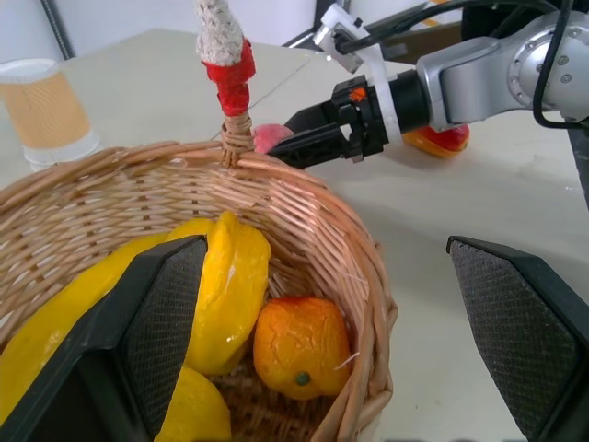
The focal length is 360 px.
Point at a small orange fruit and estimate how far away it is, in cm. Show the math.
Location: (301, 347)
Edge pixels: (302, 297), (302, 400)
Apparent span = 400 - 297 = 103 px
True span ≈ 4.9 cm
Distance from the camera = focal length · true span / apparent span = 360 · 4.9 / 103 = 17.1 cm
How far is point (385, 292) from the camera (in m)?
0.140
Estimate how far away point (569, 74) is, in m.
0.223
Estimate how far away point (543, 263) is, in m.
0.075
